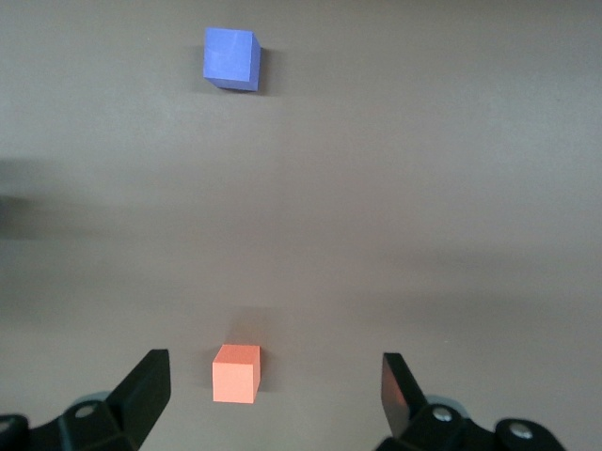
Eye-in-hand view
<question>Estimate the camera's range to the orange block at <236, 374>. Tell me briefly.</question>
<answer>About 53.1 cm.</answer>
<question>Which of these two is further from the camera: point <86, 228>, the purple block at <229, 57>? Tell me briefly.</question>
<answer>Point <86, 228> is more distant.</answer>
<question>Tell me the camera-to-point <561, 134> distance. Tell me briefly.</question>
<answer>Depth: 51.0 cm.</answer>
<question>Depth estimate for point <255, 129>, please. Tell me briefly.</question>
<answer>Maybe 52.6 cm.</answer>
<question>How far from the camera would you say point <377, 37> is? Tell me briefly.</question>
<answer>Depth: 49.8 cm.</answer>
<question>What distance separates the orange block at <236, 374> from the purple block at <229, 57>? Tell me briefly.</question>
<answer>Around 43.5 cm.</answer>
